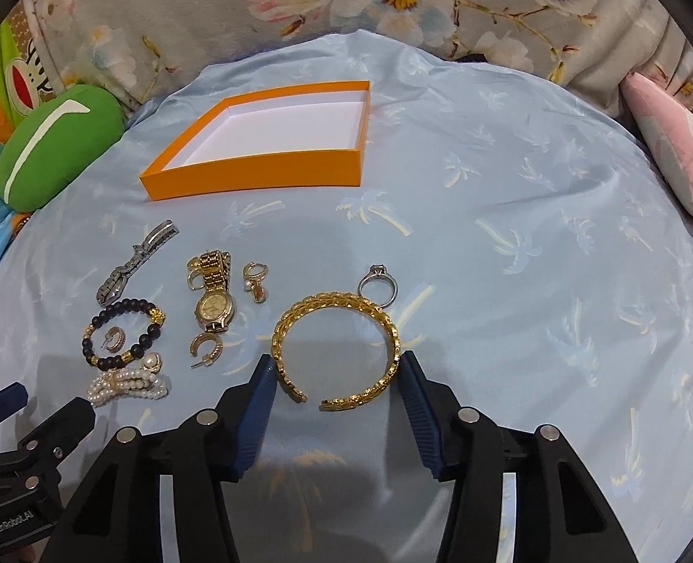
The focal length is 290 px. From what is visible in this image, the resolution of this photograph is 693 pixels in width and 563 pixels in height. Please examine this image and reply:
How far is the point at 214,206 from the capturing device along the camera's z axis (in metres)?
0.209

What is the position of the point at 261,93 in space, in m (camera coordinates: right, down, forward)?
(-0.112, -0.253, 0.316)

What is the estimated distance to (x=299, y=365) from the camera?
0.419 feet

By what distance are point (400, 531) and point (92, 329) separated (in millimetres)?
218

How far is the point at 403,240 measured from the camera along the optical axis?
0.172 m

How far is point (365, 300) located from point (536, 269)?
0.111 meters

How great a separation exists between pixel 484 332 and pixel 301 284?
100mm

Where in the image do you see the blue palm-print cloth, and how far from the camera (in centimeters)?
[523,256], 15.9 centimeters

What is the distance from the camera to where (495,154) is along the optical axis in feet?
0.787

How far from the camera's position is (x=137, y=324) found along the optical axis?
14.6 cm

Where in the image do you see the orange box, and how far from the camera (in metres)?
[253, 173], 0.201 metres

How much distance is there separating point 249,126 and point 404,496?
379 mm

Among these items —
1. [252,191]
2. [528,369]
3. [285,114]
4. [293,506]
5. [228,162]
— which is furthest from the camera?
[285,114]

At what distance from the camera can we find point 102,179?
11.71 inches

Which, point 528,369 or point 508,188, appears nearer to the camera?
point 528,369

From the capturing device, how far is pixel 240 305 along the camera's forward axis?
150mm

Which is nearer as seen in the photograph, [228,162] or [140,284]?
[140,284]

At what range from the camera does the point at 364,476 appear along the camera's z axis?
0.314 feet

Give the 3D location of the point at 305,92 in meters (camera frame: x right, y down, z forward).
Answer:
(-0.051, -0.245, 0.314)
